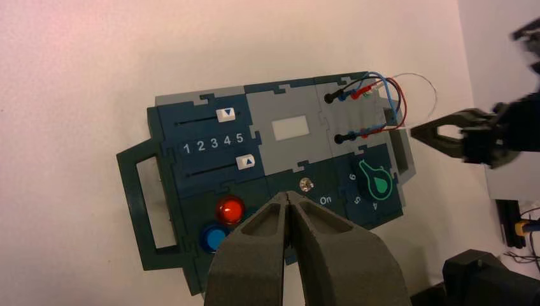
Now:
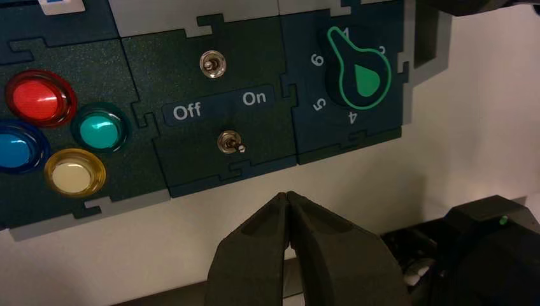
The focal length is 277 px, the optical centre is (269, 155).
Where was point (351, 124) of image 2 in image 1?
[375, 210]
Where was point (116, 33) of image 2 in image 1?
[264, 174]
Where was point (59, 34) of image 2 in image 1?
[241, 177]
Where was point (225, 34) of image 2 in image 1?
[310, 169]
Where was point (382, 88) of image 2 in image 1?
[389, 187]
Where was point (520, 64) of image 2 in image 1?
[454, 165]
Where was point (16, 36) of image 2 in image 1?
[224, 180]
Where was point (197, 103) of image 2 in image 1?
hidden
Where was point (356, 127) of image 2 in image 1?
[378, 211]
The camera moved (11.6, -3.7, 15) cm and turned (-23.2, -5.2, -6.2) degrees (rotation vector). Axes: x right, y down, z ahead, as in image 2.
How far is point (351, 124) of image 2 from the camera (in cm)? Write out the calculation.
In image 1: (375, 210)
Lens distortion: small
With the camera's turn undone = (375, 210) rotated by (23.2, 5.2, 6.2) degrees = (404, 109)
Disparity in x = 404 - 351 = 53 px
Pixels from centre = 404 - 269 = 135 px
Depth = (focal length * move right - pixels from centre * move ahead) / disparity = (277 * 11.6 - 135 * 15) / 53 = (3213.2 - 2025) / 53 = 1188.2 / 53 = 22.4 cm
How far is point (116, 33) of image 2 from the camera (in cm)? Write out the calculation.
In image 1: (264, 174)
Lens distortion: small
With the camera's turn undone = (264, 174) rotated by (23.2, 5.2, 6.2) degrees = (294, 59)
Disparity in x = 294 - 116 = 178 px
Pixels from centre = 294 - 269 = 25 px
Depth = (focal length * move right - pixels from centre * move ahead) / disparity = (277 * 11.6 - 25 * 15) / 178 = (3213.2 - 375) / 178 = 2838.2 / 178 = 15.9 cm
